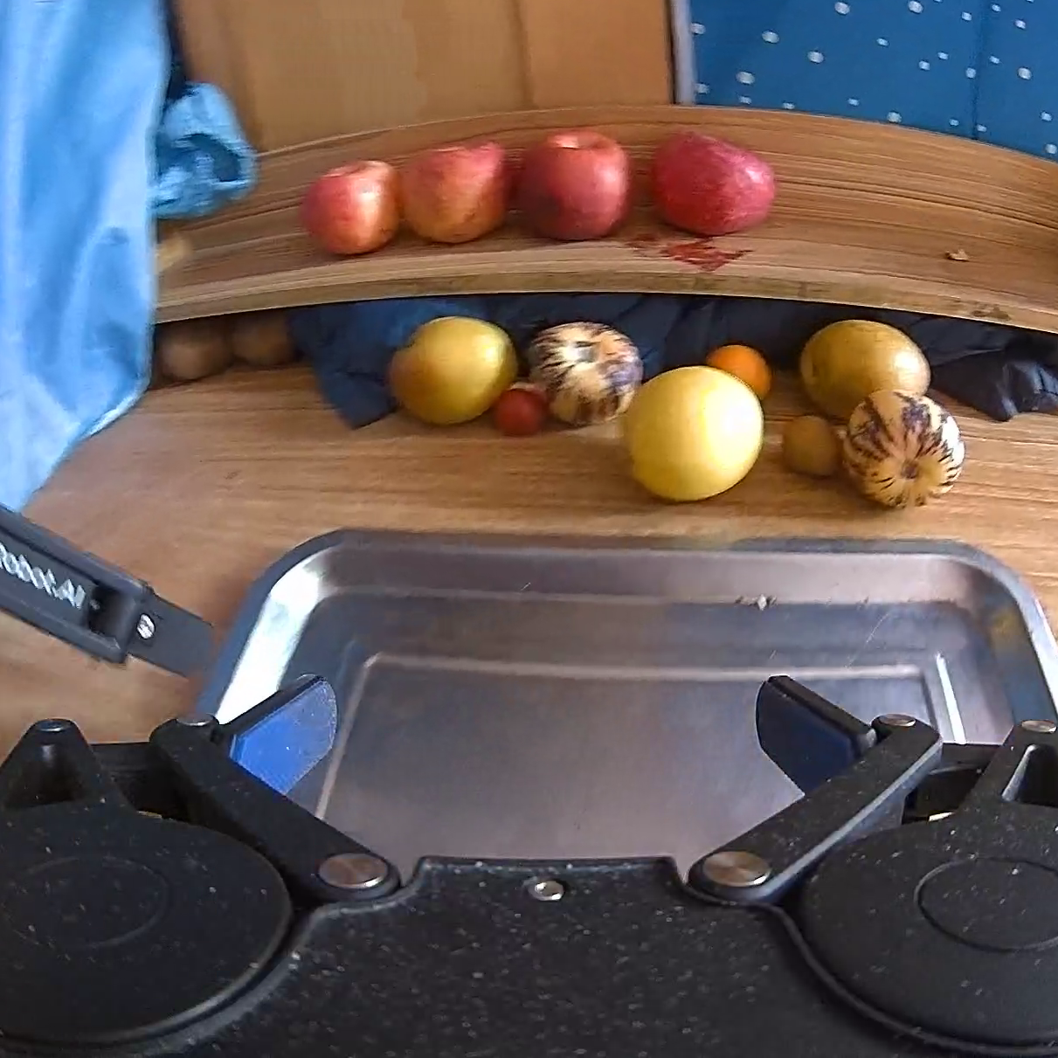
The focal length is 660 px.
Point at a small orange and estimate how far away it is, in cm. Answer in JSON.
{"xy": [744, 362], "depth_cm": 30.9}
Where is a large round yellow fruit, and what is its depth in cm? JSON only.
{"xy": [691, 429], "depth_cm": 24.7}
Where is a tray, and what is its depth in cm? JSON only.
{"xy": [560, 696], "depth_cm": 21.4}
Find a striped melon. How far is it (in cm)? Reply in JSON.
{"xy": [904, 448], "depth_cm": 23.5}
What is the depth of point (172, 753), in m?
0.075
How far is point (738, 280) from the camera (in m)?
0.300
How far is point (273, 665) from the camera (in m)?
0.227
